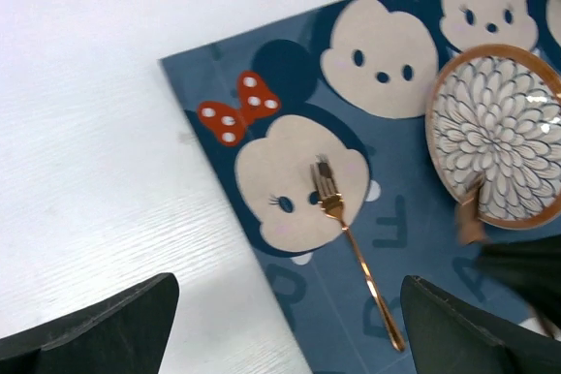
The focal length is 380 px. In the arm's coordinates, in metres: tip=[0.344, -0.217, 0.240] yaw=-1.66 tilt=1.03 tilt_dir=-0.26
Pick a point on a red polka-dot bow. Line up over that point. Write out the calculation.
Red polka-dot bow: at (228, 121)
Going straight down, the gripper lands at: (236, 284)
Offset right in the picture ≈ -0.013 m
Offset up in the picture ≈ 0.155 m
Picture right, in the arm's axes = (cos(yaw), sin(yaw)) = (cos(-1.66), sin(-1.66)) = (-0.089, -0.996)
Picture up, in the arm's axes = (-sin(yaw), cos(yaw)) = (0.996, -0.089)
Move = offset right × picture right + offset up × picture up = -0.013 × (-0.089, -0.996) + 0.155 × (0.996, -0.089) = (0.156, -0.001) m
Goal = tip + move = (0.344, -0.217) + (0.156, -0.001) = (0.500, -0.218) m
Length of the move = √(0.156² + (-0.001)²) = 0.156 m
Lined up before moving (within 0.02 m)? 0.156 ≥ 0.02, so no
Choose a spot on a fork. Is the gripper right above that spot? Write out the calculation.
Fork: at (329, 198)
Going straight down, the gripper lands at: (236, 284)
Offset right in the picture ≈ 0.091 m
Offset up in the picture ≈ 0.086 m
Picture right, in the arm's axes = (cos(yaw), sin(yaw)) = (cos(-1.66), sin(-1.66)) = (-0.089, -0.996)
Picture up, in the arm's axes = (-sin(yaw), cos(yaw)) = (0.996, -0.089)
Move = offset right × picture right + offset up × picture up = 0.091 × (-0.089, -0.996) + 0.086 × (0.996, -0.089) = (0.078, -0.098) m
Goal = tip + move = (0.344, -0.217) + (0.078, -0.098) = (0.422, -0.315) m
Length of the move = √(0.078² + (-0.098)²) = 0.125 m
Lined up (within 0.02 m)? 0.125 ≥ 0.02, so no
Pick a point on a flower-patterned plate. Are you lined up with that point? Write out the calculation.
Flower-patterned plate: at (504, 120)
Going straight down, the gripper lands at: (236, 284)
Offset right in the picture ≈ 0.300 m
Offset up in the picture ≈ 0.190 m
Picture right, in the arm's axes = (cos(yaw), sin(yaw)) = (cos(-1.66), sin(-1.66)) = (-0.089, -0.996)
Picture up, in the arm's axes = (-sin(yaw), cos(yaw)) = (0.996, -0.089)
Move = offset right × picture right + offset up × picture up = 0.300 × (-0.089, -0.996) + 0.190 × (0.996, -0.089) = (0.163, -0.316) m
Goal = tip + move = (0.344, -0.217) + (0.163, -0.316) = (0.507, -0.533) m
Length of the move = √(0.163² + (-0.316)²) = 0.356 m
Lined up (within 0.02 m)? 0.356 ≥ 0.02, so no
